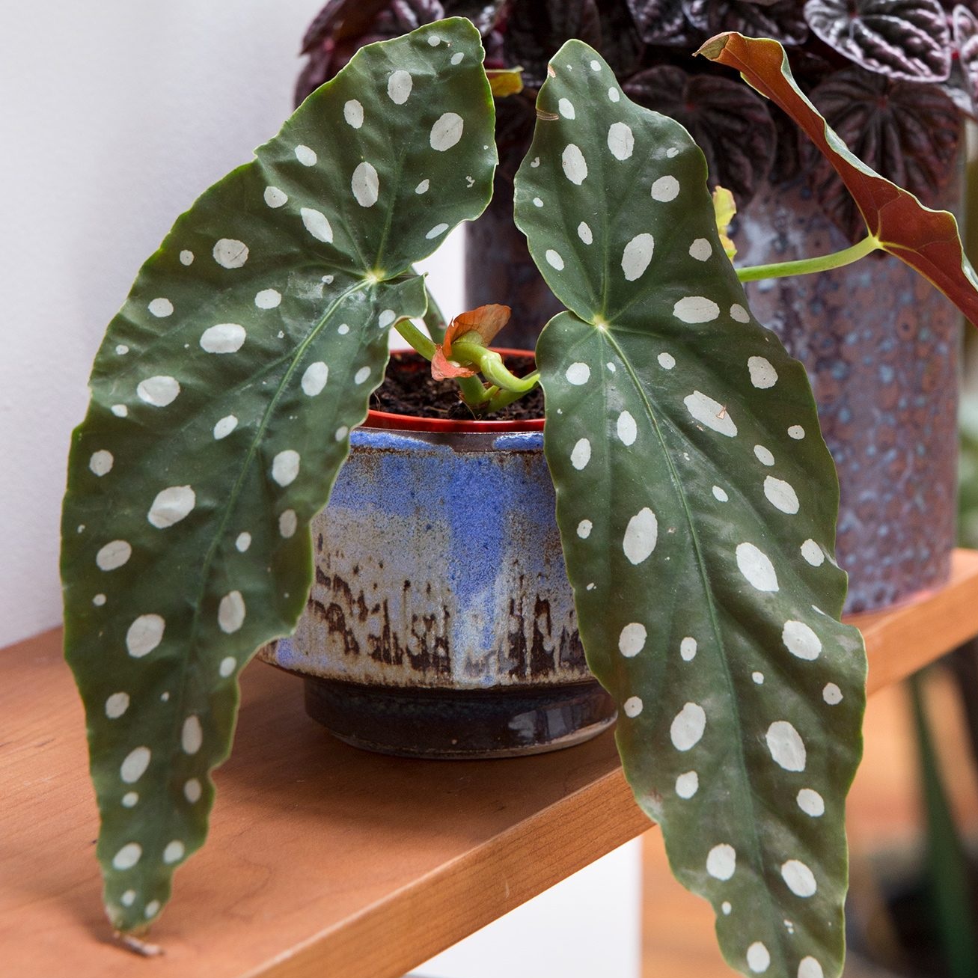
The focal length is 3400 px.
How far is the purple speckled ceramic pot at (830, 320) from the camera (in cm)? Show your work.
Edge pixels: (498, 174), (955, 528)
Actual span ≈ 21.7 cm
Span in the image = √((955 - 498)² + (528 - 174)²) = 578 px
Depth = focal length × actual span / span in the image = 3400 × 21.7 / 578 = 127.6 cm
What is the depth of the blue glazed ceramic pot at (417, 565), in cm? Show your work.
Edge pixels: (261, 657), (585, 657)
Actual span ≈ 10.4 cm
Span in the image = 585 - 261 = 324 px
Depth = focal length × actual span / span in the image = 3400 × 10.4 / 324 = 109.1 cm
